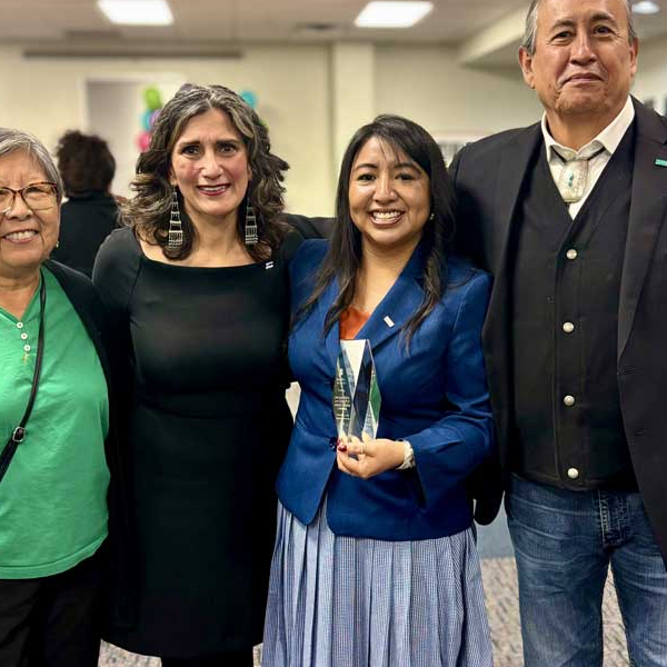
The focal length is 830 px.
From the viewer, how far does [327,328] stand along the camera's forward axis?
62.3 inches

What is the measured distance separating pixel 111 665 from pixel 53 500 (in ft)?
4.62

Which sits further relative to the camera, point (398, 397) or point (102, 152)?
point (102, 152)

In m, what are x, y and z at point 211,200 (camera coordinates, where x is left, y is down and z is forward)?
(0.25, -0.27, 1.68)

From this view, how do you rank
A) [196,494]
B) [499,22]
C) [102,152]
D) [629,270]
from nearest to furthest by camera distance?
1. [629,270]
2. [196,494]
3. [102,152]
4. [499,22]

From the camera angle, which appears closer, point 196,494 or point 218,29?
point 196,494

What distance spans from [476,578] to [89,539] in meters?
0.74

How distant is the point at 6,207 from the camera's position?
4.69 ft

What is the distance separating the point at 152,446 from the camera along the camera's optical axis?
1.68 m

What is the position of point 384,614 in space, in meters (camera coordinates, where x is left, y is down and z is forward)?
(-0.09, 0.52, 1.52)

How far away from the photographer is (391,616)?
152 cm

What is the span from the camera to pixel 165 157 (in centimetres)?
173

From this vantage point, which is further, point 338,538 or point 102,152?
point 102,152

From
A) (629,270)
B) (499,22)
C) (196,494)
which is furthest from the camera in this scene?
(499,22)

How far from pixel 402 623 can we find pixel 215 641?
0.46 m

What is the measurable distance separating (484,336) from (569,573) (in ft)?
1.61

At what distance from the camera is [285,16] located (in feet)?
27.8

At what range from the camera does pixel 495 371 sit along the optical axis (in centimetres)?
154

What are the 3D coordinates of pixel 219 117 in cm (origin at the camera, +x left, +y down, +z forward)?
(23, -44, 170)

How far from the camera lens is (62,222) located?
350 cm

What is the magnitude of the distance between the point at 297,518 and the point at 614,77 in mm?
1001

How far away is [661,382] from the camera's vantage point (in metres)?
1.45

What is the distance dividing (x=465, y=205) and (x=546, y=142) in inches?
8.2
